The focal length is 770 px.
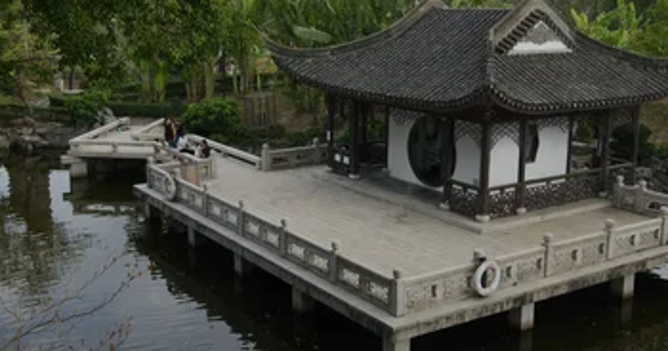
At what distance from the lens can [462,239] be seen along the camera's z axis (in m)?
15.5

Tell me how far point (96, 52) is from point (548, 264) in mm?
8642

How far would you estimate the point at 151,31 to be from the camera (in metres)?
9.32

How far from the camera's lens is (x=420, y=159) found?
18821 mm

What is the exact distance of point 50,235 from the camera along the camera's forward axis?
20.2 metres

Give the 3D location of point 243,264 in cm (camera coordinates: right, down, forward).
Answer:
(-198, 193, 1671)

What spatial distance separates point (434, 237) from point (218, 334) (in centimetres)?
470

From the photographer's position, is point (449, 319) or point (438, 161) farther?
point (438, 161)

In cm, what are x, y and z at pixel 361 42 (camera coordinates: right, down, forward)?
(74, -357, 2062)

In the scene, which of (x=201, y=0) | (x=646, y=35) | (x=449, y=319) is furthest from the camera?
(x=646, y=35)

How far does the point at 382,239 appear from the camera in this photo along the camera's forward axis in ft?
50.9

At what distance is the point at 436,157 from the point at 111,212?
1025 centimetres

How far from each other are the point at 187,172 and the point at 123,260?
120 inches

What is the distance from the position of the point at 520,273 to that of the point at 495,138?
396 centimetres

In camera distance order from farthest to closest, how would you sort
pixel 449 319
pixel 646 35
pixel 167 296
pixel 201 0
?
pixel 646 35, pixel 167 296, pixel 449 319, pixel 201 0

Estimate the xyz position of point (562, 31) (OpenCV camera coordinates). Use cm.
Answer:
(533, -338, 1815)

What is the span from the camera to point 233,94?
126 ft

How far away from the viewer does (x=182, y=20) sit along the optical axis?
1000cm

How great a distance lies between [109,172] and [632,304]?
61.0ft

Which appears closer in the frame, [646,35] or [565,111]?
[565,111]

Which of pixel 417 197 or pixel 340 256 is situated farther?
pixel 417 197

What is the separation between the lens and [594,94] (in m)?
17.0

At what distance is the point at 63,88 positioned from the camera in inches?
1739
